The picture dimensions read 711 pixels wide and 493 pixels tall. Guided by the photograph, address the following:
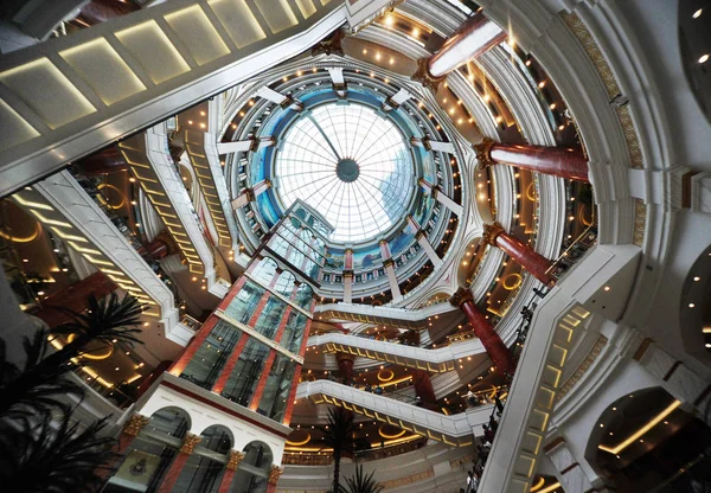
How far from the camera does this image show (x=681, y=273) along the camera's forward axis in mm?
8500

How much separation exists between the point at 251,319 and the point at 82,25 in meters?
16.1

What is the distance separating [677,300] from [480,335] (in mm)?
12087

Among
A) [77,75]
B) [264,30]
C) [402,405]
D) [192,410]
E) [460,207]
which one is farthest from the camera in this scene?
[460,207]

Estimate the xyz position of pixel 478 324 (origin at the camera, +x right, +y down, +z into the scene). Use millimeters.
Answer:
(8171, 5171, 21078)

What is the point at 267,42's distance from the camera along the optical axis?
269 inches

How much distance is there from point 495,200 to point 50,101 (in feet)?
73.0

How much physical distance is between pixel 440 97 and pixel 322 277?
2825 centimetres

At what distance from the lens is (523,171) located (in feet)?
65.1

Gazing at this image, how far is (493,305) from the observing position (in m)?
24.1

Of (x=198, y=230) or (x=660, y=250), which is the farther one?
(x=198, y=230)

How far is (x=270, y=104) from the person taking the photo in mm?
33719

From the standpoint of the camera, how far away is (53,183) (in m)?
10.6

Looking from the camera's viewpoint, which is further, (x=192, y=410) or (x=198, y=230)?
(x=198, y=230)

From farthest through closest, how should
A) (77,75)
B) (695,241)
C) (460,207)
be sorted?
(460,207) > (695,241) > (77,75)

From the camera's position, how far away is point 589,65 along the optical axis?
8773mm

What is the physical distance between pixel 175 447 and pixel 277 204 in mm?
32981

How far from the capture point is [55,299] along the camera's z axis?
40.6ft

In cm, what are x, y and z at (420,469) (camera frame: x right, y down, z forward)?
(391, 1353, 1916)

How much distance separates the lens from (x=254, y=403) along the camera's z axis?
51.2 ft

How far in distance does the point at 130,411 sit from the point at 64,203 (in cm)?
840

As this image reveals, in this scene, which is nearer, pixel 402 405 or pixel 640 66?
pixel 640 66

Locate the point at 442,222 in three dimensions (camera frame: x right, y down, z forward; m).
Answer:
(9.36, -2.61, 34.00)
